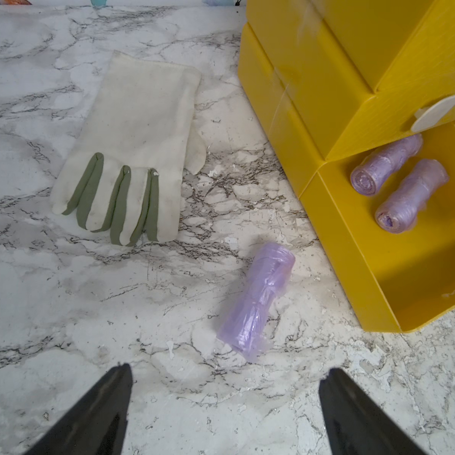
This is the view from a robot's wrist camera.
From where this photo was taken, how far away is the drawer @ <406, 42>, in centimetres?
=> Roughly 14.5 cm.
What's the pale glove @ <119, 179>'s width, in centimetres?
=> Roughly 15.4 cm.
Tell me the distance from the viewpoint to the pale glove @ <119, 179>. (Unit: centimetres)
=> Roughly 30.0 cm.
